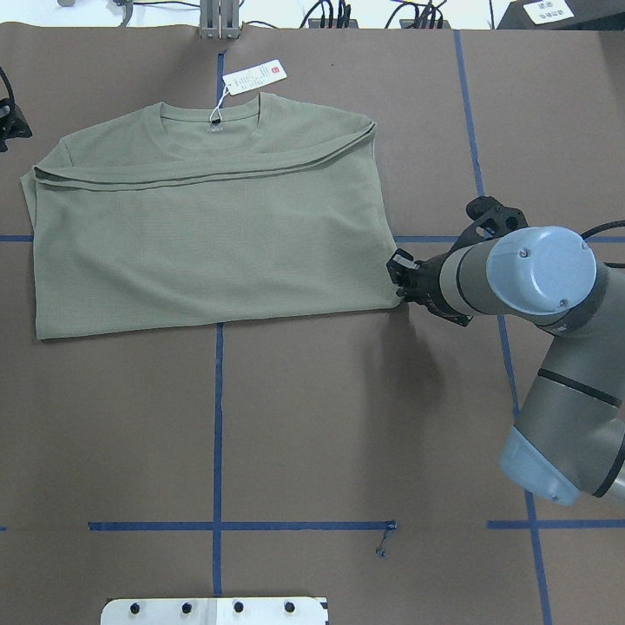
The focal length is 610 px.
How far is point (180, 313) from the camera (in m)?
0.846
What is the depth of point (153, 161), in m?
0.934
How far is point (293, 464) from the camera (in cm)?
78.8
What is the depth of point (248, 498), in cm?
76.8
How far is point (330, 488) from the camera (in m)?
0.773
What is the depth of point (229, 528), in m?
0.759
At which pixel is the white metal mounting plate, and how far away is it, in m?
(265, 610), 0.709 m
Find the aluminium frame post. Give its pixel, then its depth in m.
(219, 19), 0.992 m
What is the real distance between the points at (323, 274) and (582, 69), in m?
0.600
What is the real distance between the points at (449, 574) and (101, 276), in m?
0.591
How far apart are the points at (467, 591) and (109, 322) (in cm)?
56.8
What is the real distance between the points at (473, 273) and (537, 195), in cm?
44.4
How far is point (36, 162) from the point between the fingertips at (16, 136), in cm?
10.6
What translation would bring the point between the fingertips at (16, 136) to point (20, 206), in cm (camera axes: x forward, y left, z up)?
8.6, 2.5, -8.0
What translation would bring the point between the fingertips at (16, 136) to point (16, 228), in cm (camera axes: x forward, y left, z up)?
7.0, 2.5, -11.6
